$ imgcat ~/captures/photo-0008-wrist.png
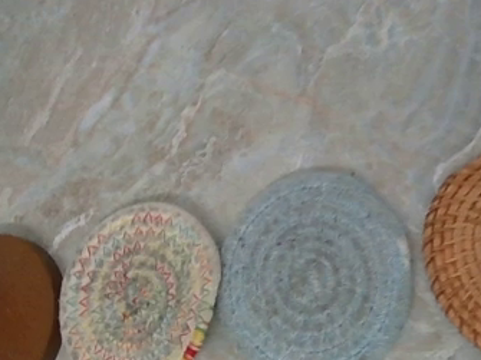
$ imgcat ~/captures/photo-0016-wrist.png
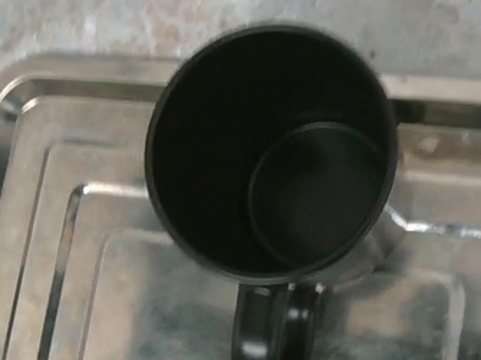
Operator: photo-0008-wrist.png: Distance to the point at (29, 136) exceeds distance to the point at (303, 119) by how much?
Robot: around 8.5 cm
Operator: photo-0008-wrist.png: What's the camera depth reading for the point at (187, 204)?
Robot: around 33.2 cm
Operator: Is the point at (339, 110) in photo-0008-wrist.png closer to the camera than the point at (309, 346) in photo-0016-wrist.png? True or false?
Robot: false
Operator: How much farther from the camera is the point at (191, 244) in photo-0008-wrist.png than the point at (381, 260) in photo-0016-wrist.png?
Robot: 7.0 cm
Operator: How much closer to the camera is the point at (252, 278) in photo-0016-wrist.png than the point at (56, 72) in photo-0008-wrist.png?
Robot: 24.9 cm
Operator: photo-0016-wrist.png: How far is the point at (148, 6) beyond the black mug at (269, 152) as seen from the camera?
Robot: around 4.6 cm
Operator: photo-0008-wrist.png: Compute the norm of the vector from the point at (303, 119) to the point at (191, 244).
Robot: around 9.4 cm
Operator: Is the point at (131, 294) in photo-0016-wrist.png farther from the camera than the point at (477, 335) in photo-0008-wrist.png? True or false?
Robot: true
